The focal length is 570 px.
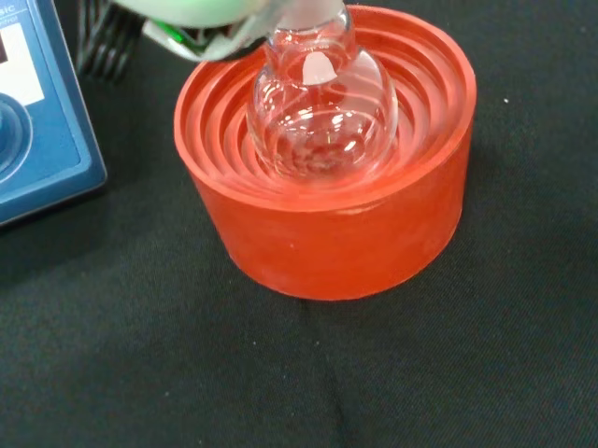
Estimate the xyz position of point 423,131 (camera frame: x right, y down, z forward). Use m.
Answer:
(0.038, -0.030, 0.180)

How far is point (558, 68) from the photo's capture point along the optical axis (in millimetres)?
240

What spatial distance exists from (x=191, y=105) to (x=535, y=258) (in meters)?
0.12

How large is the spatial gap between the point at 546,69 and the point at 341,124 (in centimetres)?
11.8

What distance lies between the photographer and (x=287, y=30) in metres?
0.16

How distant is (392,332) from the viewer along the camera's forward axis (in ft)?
0.59

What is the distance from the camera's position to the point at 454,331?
0.18 meters

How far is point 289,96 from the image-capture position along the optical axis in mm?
172

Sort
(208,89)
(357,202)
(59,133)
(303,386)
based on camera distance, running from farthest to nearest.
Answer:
(59,133) → (208,89) → (303,386) → (357,202)

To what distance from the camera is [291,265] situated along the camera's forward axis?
17.6 centimetres

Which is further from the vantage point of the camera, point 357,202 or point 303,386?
point 303,386

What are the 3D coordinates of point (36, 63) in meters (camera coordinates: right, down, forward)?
(-0.104, -0.063, 0.226)

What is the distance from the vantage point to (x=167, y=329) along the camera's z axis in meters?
0.19

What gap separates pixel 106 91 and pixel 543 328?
0.717 ft

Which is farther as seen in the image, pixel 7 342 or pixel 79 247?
pixel 79 247

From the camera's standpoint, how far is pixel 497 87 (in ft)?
0.78

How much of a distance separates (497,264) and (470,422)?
5.4 centimetres

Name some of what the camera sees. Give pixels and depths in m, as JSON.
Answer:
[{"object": "ribbed stand", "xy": [326, 225], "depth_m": 0.156}]
